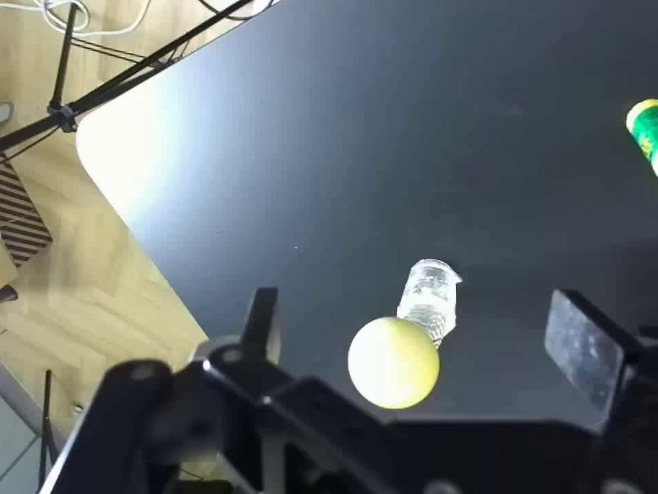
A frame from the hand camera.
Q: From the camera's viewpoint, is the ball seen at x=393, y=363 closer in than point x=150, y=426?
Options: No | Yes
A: No
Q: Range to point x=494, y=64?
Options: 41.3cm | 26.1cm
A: 41.3cm
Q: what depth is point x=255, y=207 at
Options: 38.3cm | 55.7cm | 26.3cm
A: 55.7cm
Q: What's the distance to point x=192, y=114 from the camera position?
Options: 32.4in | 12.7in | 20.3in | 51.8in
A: 20.3in
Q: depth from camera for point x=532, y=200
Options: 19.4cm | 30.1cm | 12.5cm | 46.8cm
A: 46.8cm
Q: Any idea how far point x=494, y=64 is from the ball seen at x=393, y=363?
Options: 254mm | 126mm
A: 254mm
